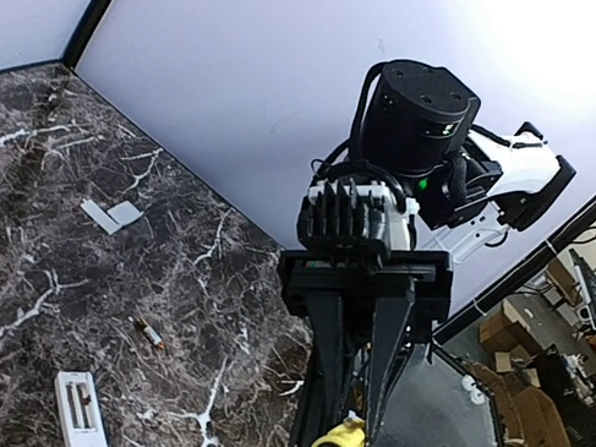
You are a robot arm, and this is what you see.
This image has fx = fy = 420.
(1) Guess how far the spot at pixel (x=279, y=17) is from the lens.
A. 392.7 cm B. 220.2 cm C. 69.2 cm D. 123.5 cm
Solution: C
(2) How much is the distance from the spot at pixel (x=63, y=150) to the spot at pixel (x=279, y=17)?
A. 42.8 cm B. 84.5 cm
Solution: A
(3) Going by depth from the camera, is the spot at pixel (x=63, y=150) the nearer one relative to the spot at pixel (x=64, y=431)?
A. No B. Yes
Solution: A
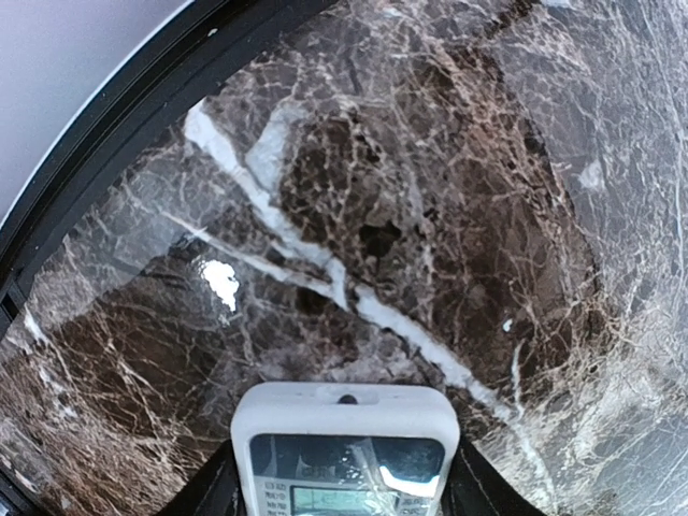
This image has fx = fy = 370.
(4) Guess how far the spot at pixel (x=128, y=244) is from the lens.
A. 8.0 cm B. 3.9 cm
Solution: A
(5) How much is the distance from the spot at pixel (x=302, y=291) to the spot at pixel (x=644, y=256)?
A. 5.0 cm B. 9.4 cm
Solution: B
